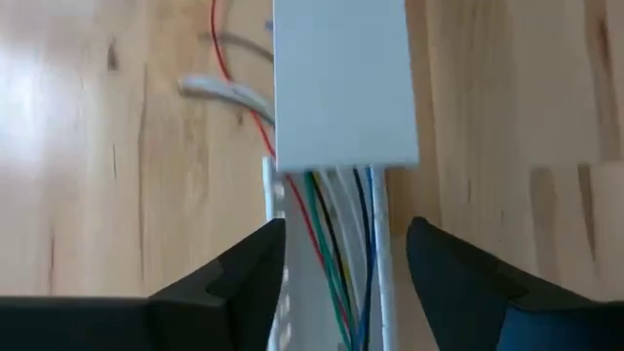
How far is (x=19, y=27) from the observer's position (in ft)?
0.751

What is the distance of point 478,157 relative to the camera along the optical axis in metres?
0.171

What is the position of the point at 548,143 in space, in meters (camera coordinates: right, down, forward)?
(0.124, -0.018, 0.166)

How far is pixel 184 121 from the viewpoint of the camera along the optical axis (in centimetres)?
20.0

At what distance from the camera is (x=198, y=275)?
0.066 m

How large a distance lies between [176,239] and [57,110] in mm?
129

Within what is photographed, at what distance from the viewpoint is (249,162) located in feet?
0.625

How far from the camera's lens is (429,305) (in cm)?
8.8

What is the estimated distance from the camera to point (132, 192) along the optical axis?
20.1cm

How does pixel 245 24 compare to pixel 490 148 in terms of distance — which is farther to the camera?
pixel 245 24

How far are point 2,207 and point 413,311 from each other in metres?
0.277

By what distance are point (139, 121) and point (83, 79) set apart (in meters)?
0.056

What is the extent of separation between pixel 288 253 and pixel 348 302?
0.043m

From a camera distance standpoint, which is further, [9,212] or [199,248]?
[9,212]

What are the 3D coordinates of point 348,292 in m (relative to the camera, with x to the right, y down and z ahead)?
(0.018, 0.062, 0.171)

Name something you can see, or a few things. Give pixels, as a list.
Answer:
- cables (334, 244)

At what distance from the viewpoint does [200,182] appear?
19.4 centimetres
